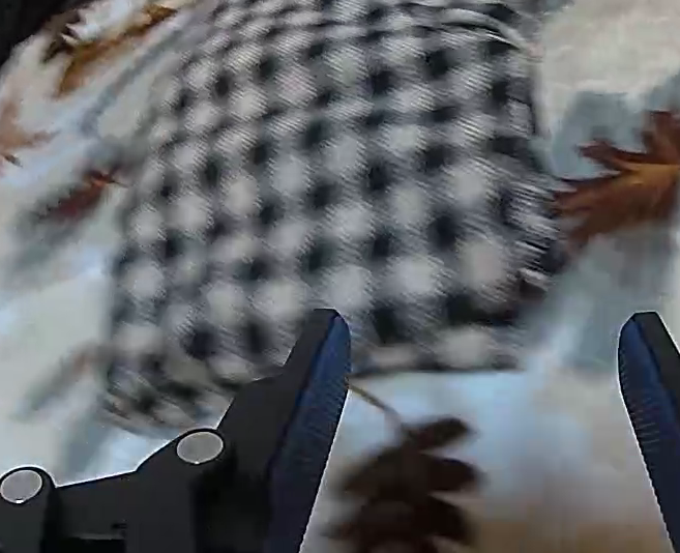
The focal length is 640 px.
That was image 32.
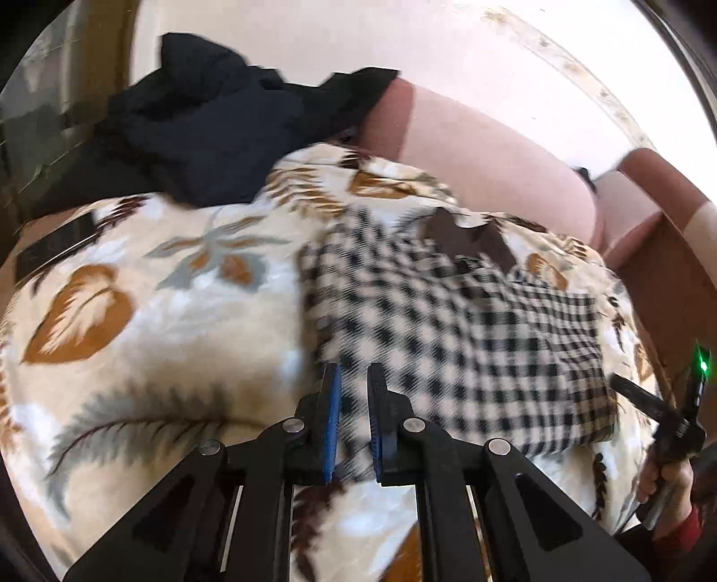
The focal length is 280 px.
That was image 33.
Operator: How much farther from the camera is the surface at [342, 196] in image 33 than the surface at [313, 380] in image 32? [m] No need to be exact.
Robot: 0.31
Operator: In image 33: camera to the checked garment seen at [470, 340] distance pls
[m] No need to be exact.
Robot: 0.26
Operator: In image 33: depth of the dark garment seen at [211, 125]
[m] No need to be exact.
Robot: 0.28
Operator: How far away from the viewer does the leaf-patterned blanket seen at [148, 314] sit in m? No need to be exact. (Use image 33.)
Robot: 0.20
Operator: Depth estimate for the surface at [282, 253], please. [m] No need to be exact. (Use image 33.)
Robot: 0.29
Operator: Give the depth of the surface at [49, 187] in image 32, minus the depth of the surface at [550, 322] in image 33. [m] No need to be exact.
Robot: 0.16
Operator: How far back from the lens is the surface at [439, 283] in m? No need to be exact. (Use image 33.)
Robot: 0.29
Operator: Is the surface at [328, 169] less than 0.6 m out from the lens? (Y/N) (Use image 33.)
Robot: Y
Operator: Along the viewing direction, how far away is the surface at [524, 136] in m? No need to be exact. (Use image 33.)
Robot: 0.58
